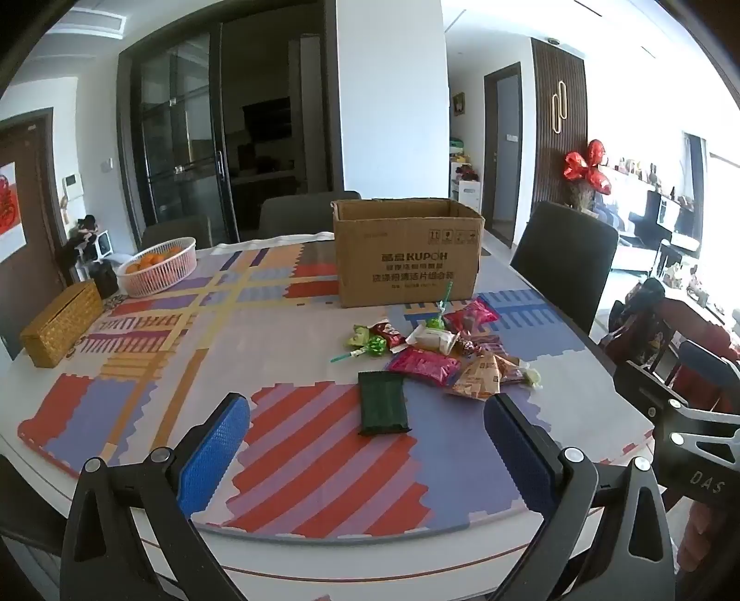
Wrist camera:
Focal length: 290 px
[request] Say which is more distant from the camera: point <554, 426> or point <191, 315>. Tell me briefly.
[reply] Point <191, 315>, I'd say.
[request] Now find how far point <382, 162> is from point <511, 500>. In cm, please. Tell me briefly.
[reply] 158.2 cm
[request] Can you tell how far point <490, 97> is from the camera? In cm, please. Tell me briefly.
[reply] Around 256.5 cm.
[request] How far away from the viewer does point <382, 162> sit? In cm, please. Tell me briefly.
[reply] Maybe 141.0 cm.
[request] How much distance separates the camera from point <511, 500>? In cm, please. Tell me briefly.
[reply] Maybe 18.9 cm.
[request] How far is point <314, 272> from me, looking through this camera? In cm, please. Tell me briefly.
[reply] Maybe 60.6 cm.
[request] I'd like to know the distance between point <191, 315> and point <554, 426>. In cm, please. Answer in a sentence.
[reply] It comes to 60.9 cm.
